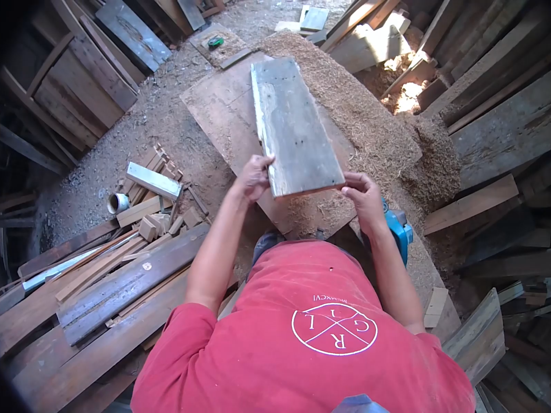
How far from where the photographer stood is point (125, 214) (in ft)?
4.594

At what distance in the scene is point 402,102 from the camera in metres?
0.976

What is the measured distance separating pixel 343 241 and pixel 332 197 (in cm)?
70.3

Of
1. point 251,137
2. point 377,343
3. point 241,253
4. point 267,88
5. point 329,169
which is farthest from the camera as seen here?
point 241,253

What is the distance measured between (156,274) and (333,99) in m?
1.174

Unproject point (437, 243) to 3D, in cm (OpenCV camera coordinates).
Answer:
(98.2, 21.5, 100.2)

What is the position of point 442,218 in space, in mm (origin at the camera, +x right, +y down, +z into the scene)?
(933, 58, 917)

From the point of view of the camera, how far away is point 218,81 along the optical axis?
0.803m

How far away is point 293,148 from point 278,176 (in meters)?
0.093

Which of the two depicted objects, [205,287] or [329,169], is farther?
[329,169]

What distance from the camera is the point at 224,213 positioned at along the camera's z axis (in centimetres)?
45.9

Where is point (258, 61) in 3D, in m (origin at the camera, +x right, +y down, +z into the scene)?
(-0.088, -0.630, 0.768)

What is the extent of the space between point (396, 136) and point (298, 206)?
46.9 centimetres

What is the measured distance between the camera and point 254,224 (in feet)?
4.620

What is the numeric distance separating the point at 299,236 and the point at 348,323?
1.602 feet

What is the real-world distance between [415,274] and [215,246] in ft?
2.344

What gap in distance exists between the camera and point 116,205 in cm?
141.5

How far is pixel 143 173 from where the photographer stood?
139.4cm

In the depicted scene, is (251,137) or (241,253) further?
(241,253)

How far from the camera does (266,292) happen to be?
1.040 ft

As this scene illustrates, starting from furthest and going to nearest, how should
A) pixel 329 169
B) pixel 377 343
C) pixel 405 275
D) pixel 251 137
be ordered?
1. pixel 251 137
2. pixel 329 169
3. pixel 405 275
4. pixel 377 343

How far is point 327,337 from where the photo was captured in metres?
0.202

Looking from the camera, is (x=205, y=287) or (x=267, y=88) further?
(x=267, y=88)
